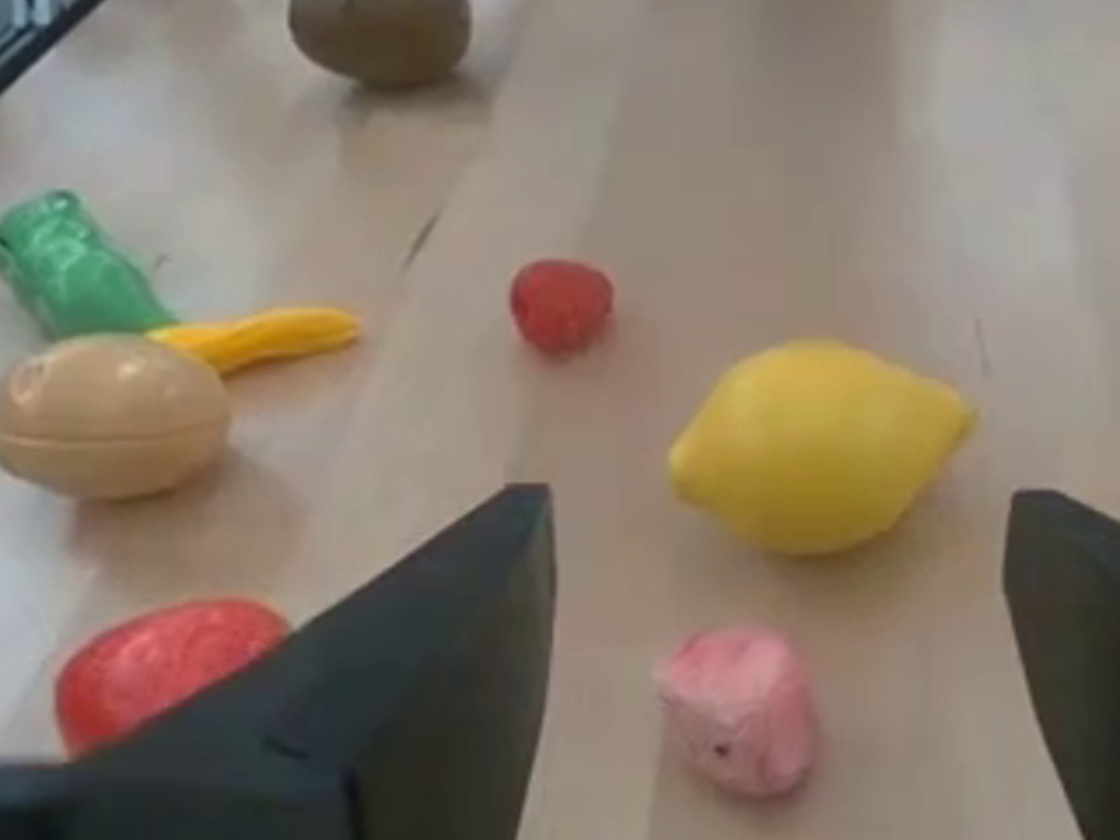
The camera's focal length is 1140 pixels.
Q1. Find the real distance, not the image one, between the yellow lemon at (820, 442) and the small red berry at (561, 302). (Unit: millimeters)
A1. 101

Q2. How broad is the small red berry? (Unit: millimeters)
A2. 27

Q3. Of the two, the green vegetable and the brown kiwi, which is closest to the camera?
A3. green vegetable

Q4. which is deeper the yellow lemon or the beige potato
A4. beige potato

